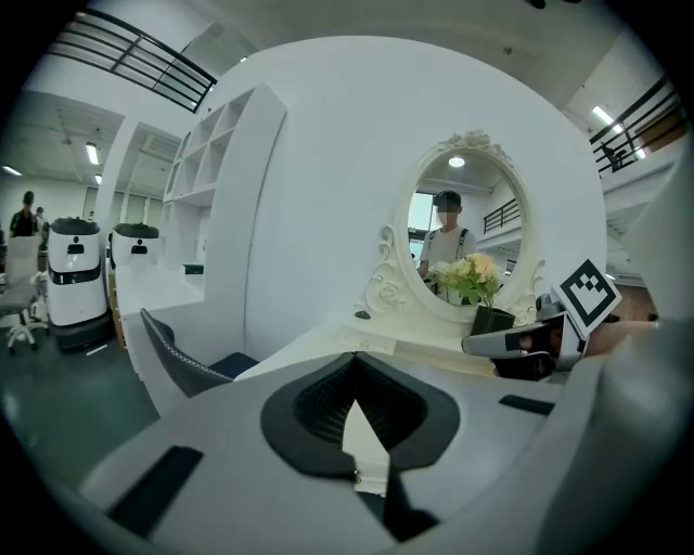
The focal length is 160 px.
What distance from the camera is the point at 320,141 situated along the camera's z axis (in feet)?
2.193

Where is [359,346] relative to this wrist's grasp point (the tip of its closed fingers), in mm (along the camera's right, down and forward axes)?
(27, 164, 360)

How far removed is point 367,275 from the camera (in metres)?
0.630

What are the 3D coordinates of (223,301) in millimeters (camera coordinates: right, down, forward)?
(-618, 137, 696)

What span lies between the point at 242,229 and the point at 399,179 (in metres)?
0.764

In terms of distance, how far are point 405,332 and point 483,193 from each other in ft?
1.934

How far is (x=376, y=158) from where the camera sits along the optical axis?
1.931ft

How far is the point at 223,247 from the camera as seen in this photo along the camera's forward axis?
0.653 m

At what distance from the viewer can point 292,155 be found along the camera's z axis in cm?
71.9

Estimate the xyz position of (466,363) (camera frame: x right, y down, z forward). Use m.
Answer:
(0.411, 0.309, 0.451)

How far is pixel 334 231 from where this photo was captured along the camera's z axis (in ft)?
2.182

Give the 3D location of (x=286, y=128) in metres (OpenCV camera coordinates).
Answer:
(-0.356, -0.854, 0.732)

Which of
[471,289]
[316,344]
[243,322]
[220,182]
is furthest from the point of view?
[243,322]

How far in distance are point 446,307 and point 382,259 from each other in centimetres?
27.3

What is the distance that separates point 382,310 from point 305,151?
833 millimetres

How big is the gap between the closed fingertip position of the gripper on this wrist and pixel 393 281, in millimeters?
470

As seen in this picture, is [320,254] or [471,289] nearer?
[471,289]

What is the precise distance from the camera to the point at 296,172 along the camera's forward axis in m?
0.714

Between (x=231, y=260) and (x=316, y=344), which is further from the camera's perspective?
(x=231, y=260)

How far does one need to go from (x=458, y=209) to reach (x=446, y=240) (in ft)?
0.421

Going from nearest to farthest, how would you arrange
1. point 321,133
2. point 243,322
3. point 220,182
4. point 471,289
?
point 471,289 → point 220,182 → point 321,133 → point 243,322

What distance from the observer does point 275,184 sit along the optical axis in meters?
0.752

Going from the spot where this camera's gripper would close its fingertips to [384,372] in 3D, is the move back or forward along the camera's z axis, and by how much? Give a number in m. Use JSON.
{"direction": "back", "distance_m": 0.032}

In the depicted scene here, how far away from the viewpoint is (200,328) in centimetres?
57.9

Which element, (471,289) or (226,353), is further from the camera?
(226,353)

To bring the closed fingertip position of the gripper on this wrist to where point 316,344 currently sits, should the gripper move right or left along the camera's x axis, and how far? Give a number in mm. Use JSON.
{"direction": "left", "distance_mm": 109}

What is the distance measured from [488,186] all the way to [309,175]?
29.98 inches
